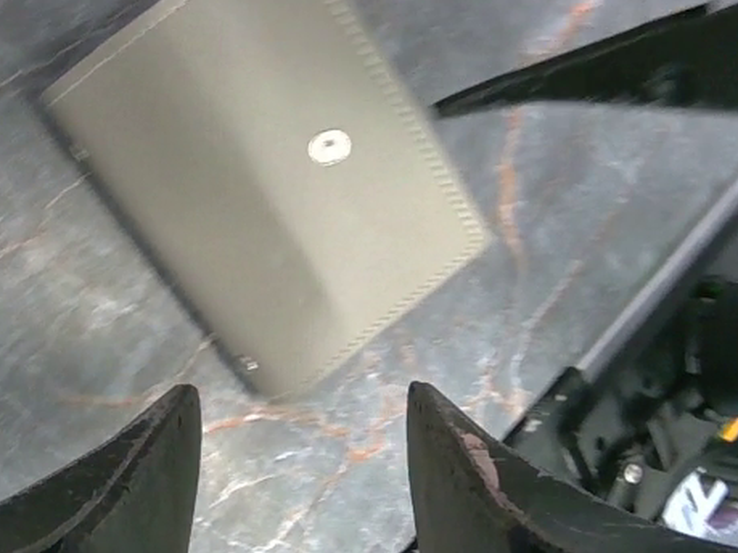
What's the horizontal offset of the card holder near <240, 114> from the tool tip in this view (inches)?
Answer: That's 0.6 inches to the left.
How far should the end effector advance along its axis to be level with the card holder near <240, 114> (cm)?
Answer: 7.0 centimeters along the approach axis.
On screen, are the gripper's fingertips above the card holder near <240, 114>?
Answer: No.
